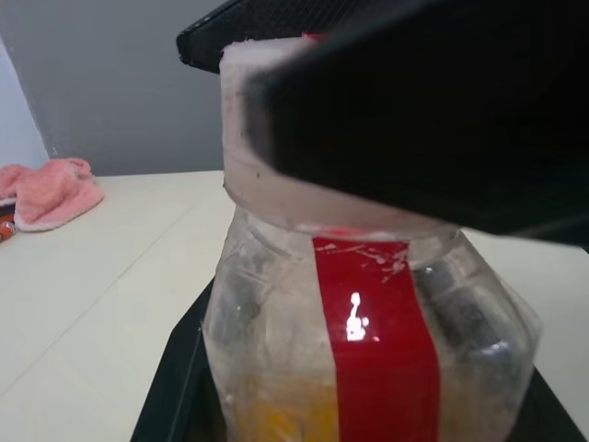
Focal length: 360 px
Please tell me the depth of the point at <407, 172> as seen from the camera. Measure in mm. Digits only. 64
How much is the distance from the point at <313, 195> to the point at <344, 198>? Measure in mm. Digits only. 6
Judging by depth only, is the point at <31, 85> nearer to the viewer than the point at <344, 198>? No.
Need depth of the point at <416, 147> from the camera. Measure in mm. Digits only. 56
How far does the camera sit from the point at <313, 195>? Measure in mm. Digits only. 65
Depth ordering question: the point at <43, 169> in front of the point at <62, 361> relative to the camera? No.
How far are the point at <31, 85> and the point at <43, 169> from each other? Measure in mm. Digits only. 241
